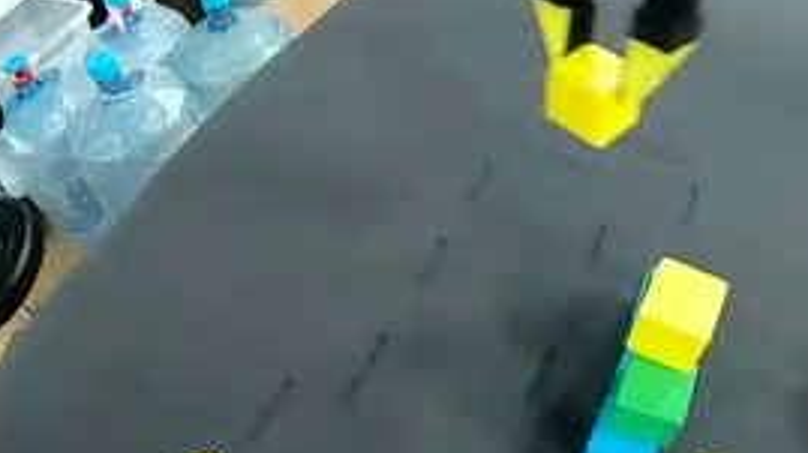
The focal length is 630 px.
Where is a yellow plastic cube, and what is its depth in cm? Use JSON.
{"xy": [587, 103], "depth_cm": 27.2}
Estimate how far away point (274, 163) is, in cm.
41.8
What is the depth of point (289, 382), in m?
0.317
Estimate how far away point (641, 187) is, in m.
0.390
